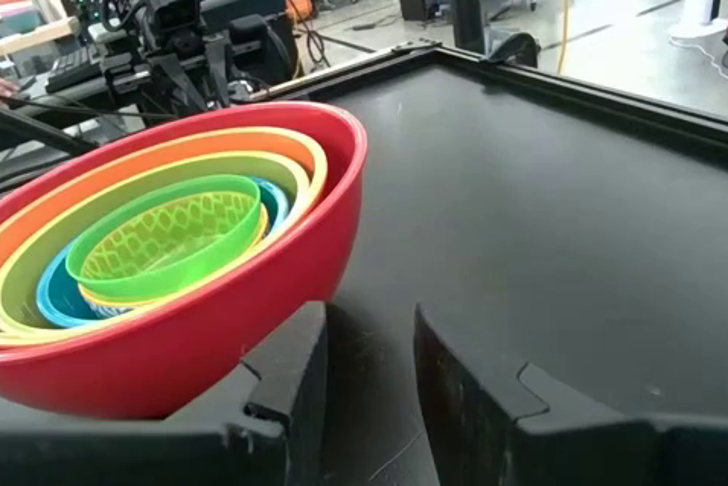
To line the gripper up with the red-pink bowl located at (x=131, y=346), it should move 0.08 m to the left and 0.05 m down.
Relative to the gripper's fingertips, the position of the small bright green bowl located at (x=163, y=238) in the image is higher.
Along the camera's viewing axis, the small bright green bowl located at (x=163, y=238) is 0.35 m out.
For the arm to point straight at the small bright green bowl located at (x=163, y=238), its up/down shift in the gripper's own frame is 0.07 m down.
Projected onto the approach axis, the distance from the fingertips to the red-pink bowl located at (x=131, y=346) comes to 0.07 m.
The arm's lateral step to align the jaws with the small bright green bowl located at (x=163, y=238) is 0.12 m to the left.
